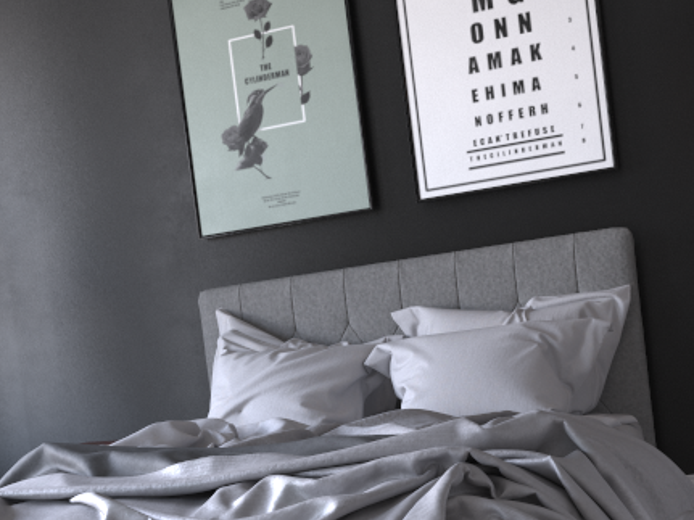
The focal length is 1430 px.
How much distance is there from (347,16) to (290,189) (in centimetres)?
73

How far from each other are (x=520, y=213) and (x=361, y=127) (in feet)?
2.41

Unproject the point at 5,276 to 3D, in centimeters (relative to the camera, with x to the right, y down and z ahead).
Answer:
(-158, 7, 655)

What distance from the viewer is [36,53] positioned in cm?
650

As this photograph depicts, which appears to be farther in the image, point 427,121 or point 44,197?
point 44,197

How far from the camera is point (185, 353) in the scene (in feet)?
20.5

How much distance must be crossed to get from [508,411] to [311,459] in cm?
143

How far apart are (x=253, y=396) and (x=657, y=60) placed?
6.51 feet

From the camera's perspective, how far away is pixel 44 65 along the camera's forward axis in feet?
21.3

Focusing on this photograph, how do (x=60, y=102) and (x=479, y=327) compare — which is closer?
(x=479, y=327)

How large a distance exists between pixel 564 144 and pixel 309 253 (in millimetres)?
1127

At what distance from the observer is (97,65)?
6.41m

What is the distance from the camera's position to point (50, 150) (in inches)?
255

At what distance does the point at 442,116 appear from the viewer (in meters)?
5.88

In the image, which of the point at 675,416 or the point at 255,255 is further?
the point at 255,255

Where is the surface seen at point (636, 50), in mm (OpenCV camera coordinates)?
(1083, -778, 5701)

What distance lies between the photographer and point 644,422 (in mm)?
5518

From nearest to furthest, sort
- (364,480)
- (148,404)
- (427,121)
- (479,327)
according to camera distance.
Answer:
(364,480), (479,327), (427,121), (148,404)

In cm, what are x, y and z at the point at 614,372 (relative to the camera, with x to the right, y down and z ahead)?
(100, 43, 553)

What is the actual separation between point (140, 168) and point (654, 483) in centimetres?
287

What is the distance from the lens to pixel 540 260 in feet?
18.5

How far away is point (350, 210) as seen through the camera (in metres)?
5.98

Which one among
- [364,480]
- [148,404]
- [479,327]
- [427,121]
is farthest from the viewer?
[148,404]
